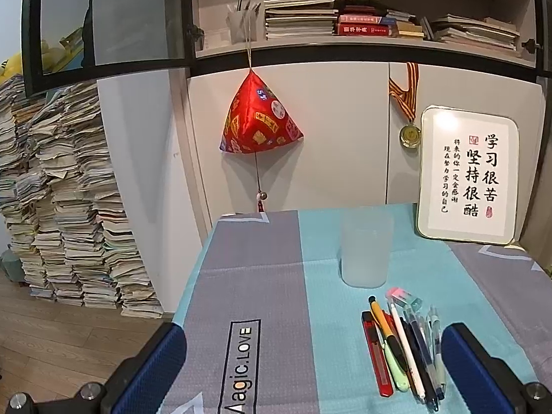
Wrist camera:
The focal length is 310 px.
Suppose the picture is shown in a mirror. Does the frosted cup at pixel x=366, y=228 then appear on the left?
Yes.

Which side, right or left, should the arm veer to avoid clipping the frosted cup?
Left.

